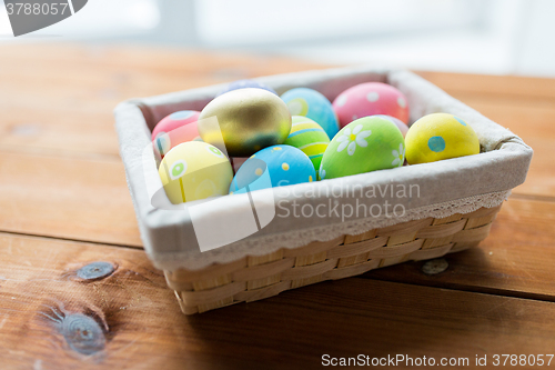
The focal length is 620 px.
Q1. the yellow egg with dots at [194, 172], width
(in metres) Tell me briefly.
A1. Something like 0.04 m.

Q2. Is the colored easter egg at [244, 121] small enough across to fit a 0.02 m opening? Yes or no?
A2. no

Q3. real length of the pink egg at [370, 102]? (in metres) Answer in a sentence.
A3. My estimate is 0.05 m.

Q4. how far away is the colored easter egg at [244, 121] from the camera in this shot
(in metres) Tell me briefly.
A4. 0.39 m from the camera.

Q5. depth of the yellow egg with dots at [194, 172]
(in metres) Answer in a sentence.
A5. It's about 0.36 m away.

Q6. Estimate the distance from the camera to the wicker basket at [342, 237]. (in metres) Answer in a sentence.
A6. That's 0.36 m.

